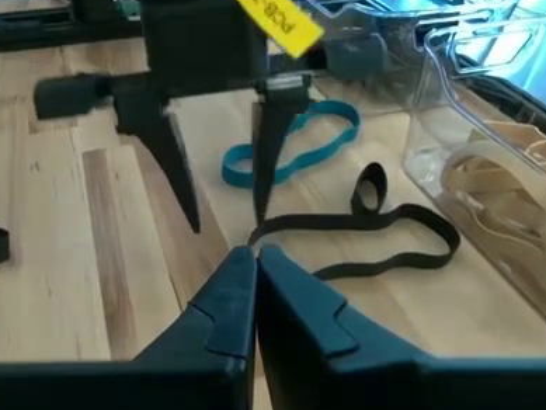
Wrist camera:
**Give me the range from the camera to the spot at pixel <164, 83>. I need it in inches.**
About 9 in from the camera.

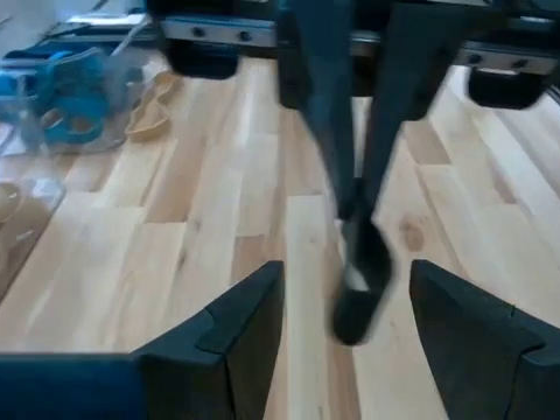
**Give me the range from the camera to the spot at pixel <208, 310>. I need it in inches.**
About 3 in from the camera.

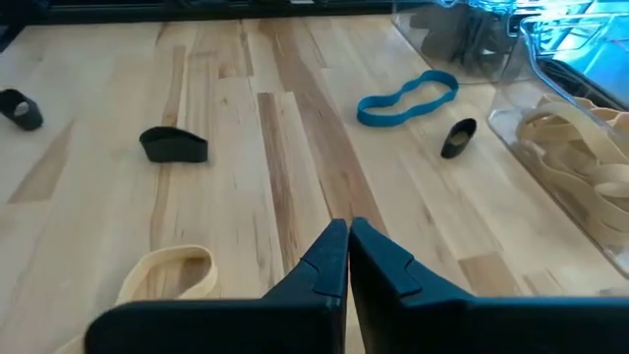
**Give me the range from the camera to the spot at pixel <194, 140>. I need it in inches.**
About 11 in from the camera.

